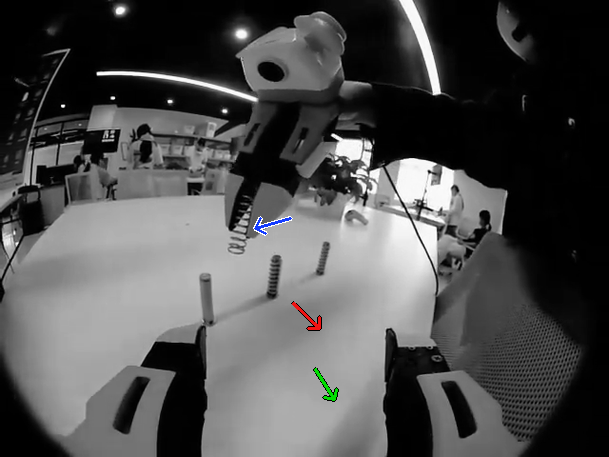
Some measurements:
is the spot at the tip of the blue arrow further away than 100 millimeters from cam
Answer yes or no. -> yes
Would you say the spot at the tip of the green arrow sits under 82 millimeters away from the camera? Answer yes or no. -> no
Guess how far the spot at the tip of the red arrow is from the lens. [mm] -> 215 millimeters
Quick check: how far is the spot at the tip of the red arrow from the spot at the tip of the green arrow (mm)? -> 96 millimeters
